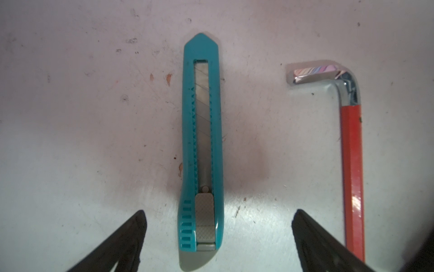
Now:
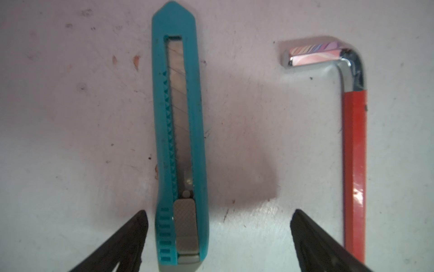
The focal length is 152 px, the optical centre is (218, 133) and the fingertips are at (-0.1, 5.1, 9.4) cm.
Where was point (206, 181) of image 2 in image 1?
[222, 179]
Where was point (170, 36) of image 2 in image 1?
[198, 59]
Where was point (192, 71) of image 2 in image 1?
[214, 87]
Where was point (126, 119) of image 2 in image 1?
[157, 125]
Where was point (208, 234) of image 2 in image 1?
[223, 226]
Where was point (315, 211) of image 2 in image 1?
[318, 211]
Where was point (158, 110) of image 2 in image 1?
[186, 118]
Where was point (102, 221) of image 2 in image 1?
[131, 211]
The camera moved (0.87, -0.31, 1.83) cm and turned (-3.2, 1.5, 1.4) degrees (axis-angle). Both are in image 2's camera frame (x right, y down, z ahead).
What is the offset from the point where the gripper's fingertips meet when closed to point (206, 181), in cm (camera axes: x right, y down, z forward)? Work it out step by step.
Match in image 1: (222, 179)
Lens distortion: small
Corrected for the turn = (222, 179) rotated by (3.2, -1.5, -1.4) degrees = (219, 170)
Shift in x = 219 - 206 = 13 px
Pixels from centre = 219 - 218 = 1 px
Depth = (focal length × move right - pixels from centre × move ahead) / shift = (152 × 0.87 - 1 × 1.83) / 13 = (132.24 - 1.83) / 13 = 130.41 / 13 = 10.0 cm
Right of the camera ≈ -0.8 cm
Down from the camera ≈ 3.0 cm
From the fingertips = (right, down, depth) - fingertips = (-0.8, 3.0, 10.0) - (-0.1, 5.1, 9.4) = (-0.7, -2.1, 0.6) cm
Is that point where the fingertips would close? maybe
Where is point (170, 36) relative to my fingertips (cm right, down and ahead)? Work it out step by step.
Match in image 1: (198, 59)
Lens distortion: small
Corrected for the turn = (198, 59) rotated by (3.2, -1.5, -1.4) degrees = (191, 48)
Shift in x = 191 - 170 = 21 px
Pixels from centre = 191 - 218 = -27 px
Depth = (focal length × move right - pixels from centre × move ahead) / shift = (152 × 0.87 - (-27) × 1.83) / 21 = (132.24 - (-49.41)) / 21 = 181.65 / 21 = 8.7 cm
Right of the camera ≈ -2.7 cm
Down from the camera ≈ -5.2 cm
From the fingertips = (right, down, depth) - fingertips = (-2.7, -5.2, 8.7) - (-0.1, 5.1, 9.4) = (-2.6, -10.3, -0.7) cm
Is that point where the fingertips would close? no
